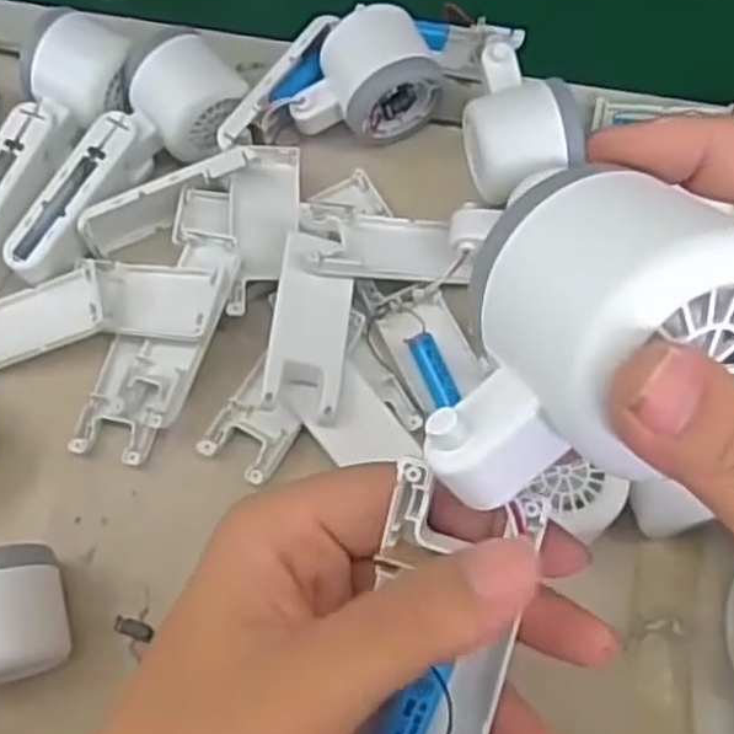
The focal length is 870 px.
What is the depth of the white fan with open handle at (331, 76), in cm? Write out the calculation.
Opposite edges: (240, 100), (443, 95)
Real size: about 11.6 cm
Apparent size = sqrt((443 - 240)^2 + (100 - 95)^2) = 203 px
Depth = focal length * real size / apparent size = 870 * 11.6 / 203 = 49.7 cm
